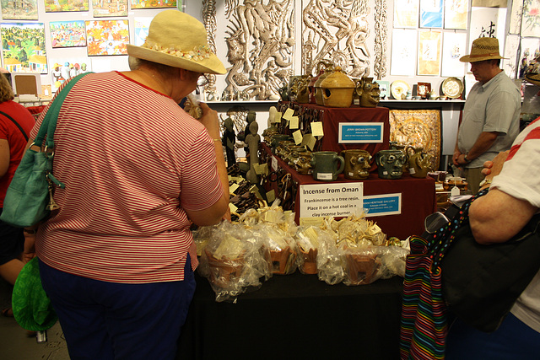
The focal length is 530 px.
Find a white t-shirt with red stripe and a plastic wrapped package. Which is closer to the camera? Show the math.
White t-shirt with red stripe: pixel (126, 183), depth ≈ 150.5 cm
Plastic wrapped package: pixel (234, 261), depth ≈ 192.5 cm
Depths: 150.5 < 192.5
Closer: white t-shirt with red stripe
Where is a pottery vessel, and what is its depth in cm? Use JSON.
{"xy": [337, 89], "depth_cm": 256.3}
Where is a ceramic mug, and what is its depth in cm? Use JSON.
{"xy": [326, 165], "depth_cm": 237.7}
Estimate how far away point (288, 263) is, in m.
2.037
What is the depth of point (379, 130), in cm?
260.1
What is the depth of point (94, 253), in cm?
155.5
